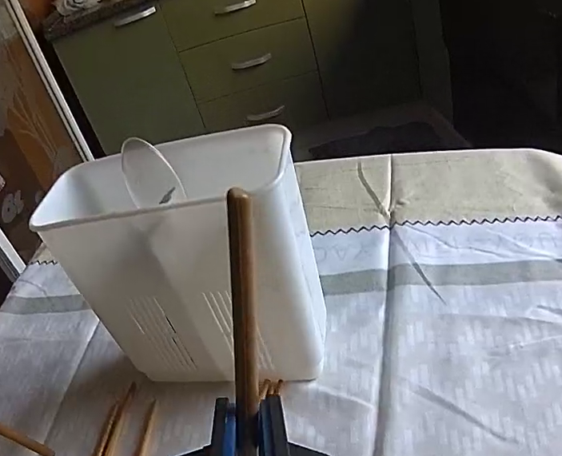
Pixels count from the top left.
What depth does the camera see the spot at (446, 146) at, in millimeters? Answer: 1753 mm
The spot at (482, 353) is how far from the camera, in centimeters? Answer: 30.2 cm
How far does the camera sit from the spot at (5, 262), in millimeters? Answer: 950 mm
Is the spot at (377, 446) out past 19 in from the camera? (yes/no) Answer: no
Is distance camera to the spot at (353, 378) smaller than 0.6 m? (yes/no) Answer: yes
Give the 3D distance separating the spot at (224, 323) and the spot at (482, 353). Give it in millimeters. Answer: 171 mm
